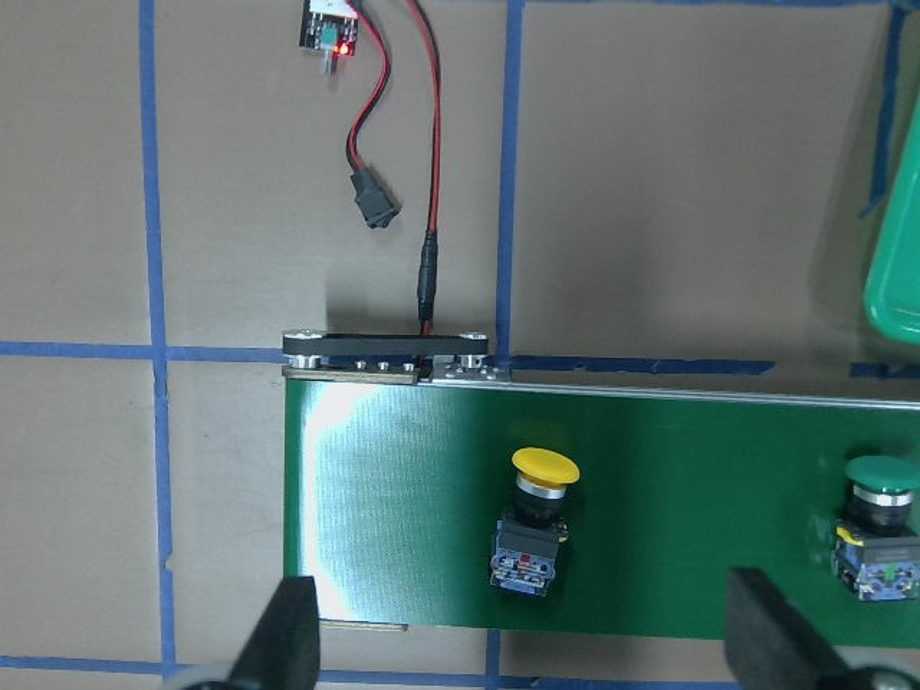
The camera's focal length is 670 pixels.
The gap between the jaw tips and the green button near [880, 473] is about 30.9 centimeters.
Relative to my fingers, the yellow button near [548, 467] is on my right.
